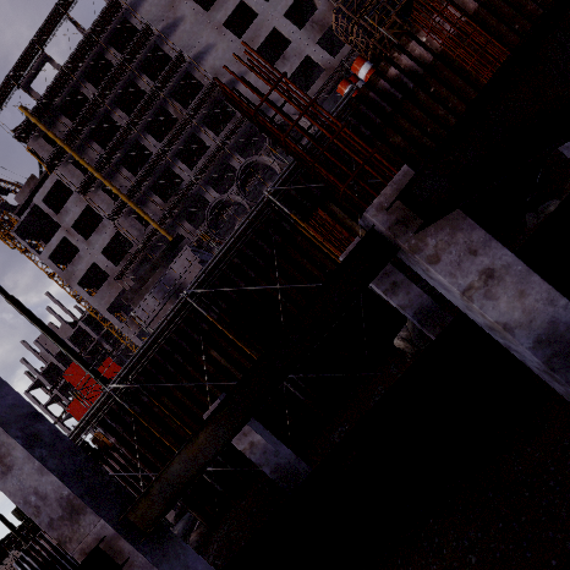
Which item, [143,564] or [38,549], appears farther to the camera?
[38,549]

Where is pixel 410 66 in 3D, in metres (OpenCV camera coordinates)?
(4.05, -6.99, 13.34)

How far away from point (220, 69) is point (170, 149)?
345 inches

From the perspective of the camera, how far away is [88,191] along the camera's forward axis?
129 feet

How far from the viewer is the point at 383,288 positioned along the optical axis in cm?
887

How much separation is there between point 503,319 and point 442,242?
96 cm

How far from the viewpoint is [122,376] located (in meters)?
13.0

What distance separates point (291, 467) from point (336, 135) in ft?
25.0

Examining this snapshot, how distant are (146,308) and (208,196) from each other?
22980 mm

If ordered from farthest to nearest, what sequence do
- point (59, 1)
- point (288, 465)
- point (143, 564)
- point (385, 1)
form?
1. point (59, 1)
2. point (385, 1)
3. point (288, 465)
4. point (143, 564)

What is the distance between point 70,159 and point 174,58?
46.0 ft

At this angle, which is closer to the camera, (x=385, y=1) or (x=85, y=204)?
(x=385, y=1)

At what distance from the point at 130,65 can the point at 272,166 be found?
32.8 m

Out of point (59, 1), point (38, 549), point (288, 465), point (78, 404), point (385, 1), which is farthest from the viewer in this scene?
point (78, 404)

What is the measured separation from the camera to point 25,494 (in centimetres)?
427

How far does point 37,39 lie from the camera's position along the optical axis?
38.8 meters

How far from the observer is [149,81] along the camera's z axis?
128 ft

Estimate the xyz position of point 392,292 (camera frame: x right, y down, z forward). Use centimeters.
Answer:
(241, 20, 884)

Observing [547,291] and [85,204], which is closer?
[547,291]

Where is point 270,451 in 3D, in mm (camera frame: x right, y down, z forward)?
(-330, 3994, 9020)

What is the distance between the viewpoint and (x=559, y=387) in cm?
410

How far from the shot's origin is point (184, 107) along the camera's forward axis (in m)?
42.9

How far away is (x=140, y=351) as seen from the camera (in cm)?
1273
